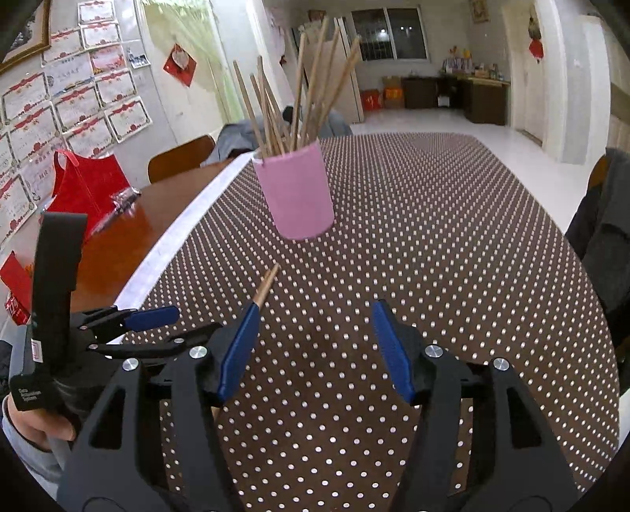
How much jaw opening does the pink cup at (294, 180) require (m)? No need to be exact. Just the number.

0.07

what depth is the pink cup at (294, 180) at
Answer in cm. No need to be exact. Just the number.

24

